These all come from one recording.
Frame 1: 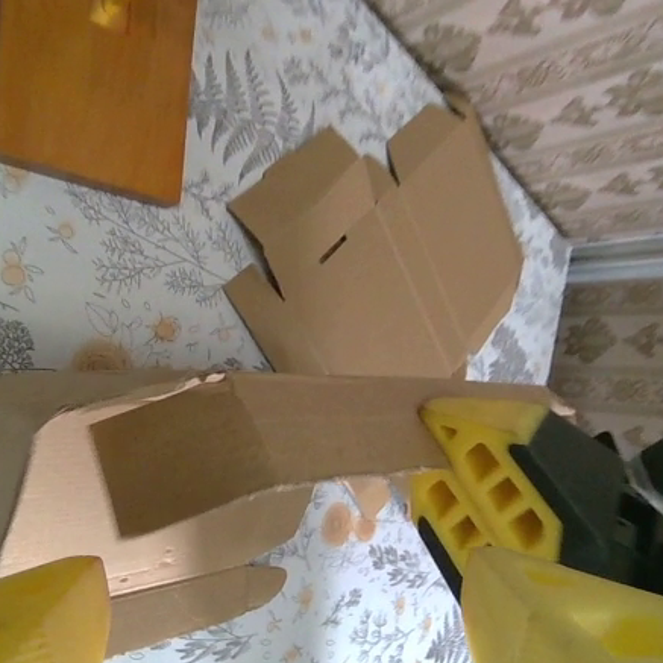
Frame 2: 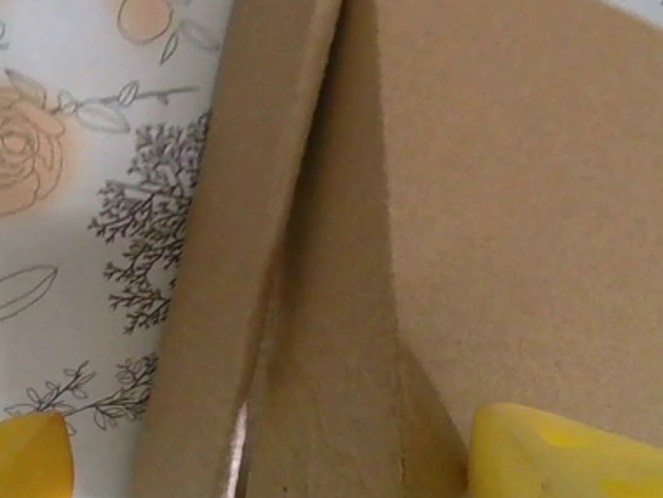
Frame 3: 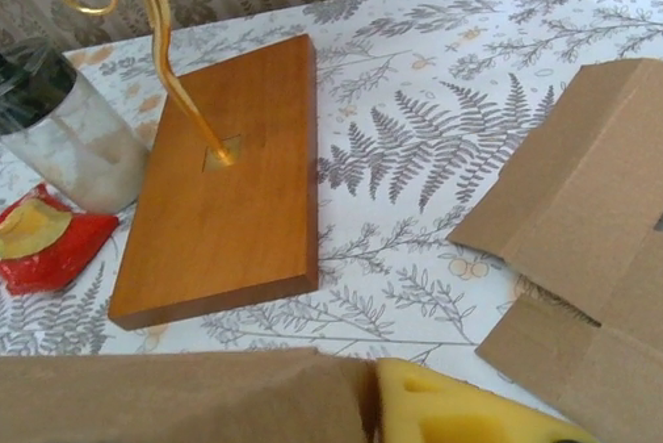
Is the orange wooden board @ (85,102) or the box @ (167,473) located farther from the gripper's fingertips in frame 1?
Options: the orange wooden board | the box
the orange wooden board
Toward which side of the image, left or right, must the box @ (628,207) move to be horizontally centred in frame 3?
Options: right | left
left
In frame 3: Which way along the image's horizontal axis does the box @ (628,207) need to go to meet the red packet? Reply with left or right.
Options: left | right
left
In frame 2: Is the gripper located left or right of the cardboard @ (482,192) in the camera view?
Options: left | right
left
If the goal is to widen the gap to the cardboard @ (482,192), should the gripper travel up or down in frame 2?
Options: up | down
down
